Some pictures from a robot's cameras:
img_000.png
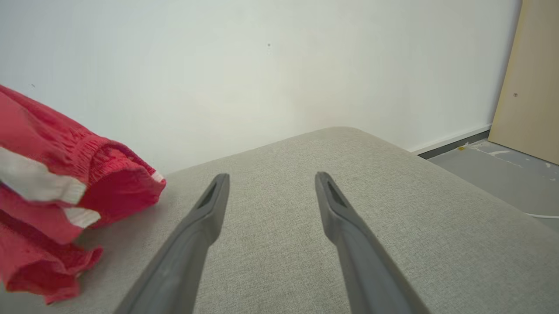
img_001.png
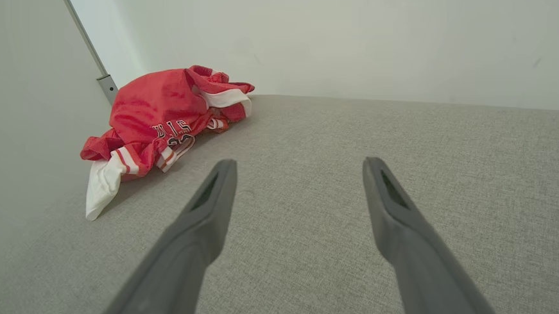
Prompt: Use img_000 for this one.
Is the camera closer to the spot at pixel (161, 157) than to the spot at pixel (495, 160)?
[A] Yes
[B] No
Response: A

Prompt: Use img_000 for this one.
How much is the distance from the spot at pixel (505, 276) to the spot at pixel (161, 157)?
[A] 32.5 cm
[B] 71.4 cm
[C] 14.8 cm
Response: B

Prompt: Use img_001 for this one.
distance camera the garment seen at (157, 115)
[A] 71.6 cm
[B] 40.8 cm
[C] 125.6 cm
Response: B

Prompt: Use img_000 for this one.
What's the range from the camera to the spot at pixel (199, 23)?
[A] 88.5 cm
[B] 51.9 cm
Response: B

